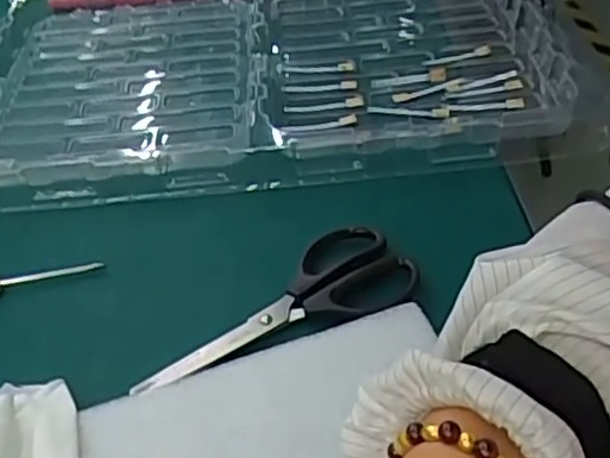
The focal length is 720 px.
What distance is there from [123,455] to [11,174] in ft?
0.779

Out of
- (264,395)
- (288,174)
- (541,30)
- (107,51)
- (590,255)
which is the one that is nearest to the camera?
(590,255)

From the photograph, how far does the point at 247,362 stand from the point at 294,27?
1.206 feet

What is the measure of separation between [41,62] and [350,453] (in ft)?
1.612

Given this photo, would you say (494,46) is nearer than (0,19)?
Yes

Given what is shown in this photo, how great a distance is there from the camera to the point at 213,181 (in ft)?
1.616

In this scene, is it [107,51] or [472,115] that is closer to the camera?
[472,115]

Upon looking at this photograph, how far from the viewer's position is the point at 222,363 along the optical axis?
0.376m

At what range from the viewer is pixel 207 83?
1.937ft

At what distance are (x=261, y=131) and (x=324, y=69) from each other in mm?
112

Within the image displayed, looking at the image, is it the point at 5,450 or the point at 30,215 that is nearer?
the point at 5,450

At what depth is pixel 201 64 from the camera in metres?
0.606

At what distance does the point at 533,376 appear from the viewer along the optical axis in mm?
275

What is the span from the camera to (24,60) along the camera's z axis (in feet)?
2.129

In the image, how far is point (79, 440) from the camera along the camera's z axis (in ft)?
1.129

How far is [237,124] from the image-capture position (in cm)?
54.3

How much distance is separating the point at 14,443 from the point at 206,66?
0.363 meters

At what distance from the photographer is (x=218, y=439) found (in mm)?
345

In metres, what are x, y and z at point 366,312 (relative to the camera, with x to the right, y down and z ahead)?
(0.033, 0.044, 0.389)

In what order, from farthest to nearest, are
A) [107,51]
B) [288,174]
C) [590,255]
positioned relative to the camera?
[107,51] → [288,174] → [590,255]

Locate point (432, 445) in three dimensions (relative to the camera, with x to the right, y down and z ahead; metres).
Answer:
(0.043, 0.074, 0.250)

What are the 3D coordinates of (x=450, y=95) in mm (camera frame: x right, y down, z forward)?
(110, -101, 545)

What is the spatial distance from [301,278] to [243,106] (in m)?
0.189
